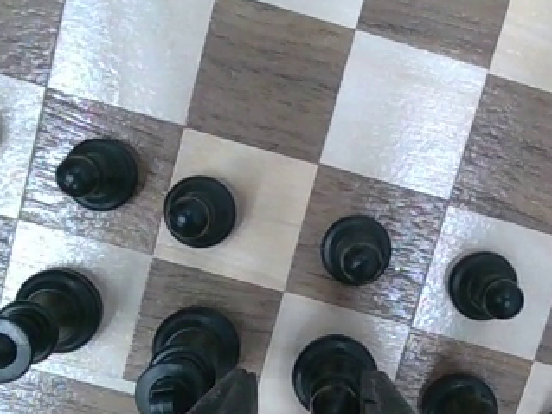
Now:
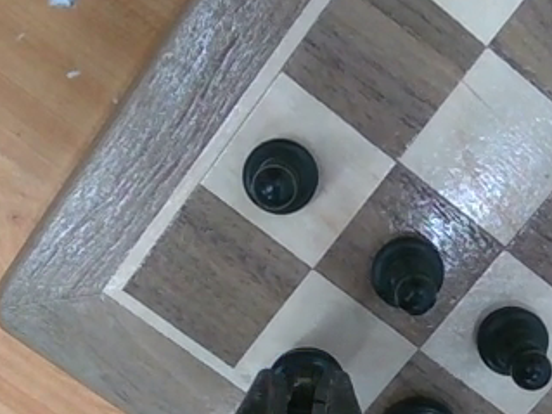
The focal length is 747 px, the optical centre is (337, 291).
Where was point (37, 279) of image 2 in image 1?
out of view
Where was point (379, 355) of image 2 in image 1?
out of view
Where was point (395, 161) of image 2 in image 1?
out of view
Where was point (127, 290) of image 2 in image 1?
out of view
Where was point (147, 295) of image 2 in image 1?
out of view
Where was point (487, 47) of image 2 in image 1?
out of view
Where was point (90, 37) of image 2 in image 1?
out of view
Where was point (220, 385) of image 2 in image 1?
out of view
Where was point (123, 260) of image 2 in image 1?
out of view
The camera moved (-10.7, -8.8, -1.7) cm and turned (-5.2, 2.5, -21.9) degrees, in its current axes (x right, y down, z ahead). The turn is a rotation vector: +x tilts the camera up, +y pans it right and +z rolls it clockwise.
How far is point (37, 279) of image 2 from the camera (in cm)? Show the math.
Same point in image 1: out of view, so can't triangulate
Depth ≈ 16.6 cm
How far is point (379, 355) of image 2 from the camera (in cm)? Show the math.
Same point in image 1: out of view, so can't triangulate
Depth ≈ 17.1 cm
